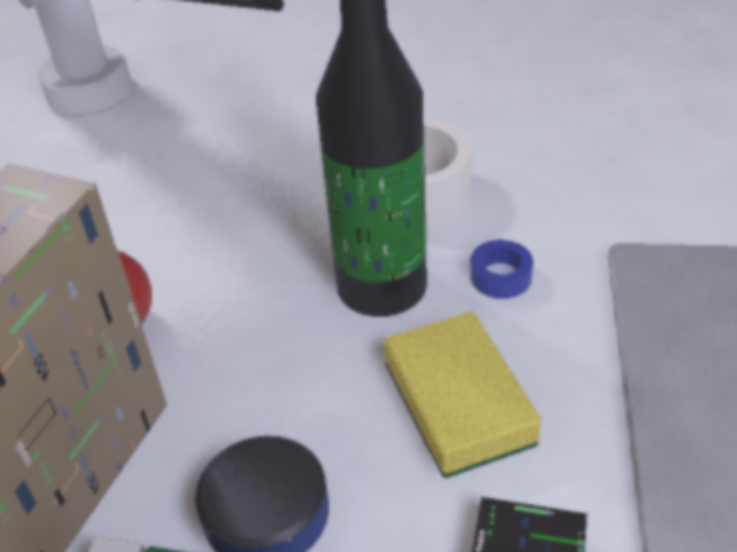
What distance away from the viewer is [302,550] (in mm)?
611

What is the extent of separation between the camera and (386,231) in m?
0.705

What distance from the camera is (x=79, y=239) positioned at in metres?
0.566

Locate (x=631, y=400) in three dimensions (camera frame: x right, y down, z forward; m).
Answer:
(0.187, 0.089, 0.678)

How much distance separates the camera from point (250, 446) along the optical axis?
0.641 metres

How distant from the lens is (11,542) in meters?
0.573

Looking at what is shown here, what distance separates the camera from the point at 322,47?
3.522 ft

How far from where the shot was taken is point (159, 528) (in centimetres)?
64.0

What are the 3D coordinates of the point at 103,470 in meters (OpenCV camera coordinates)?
(-0.180, 0.132, 0.651)

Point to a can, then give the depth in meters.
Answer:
[264,500], 0.610 meters

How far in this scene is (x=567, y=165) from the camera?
0.895 metres
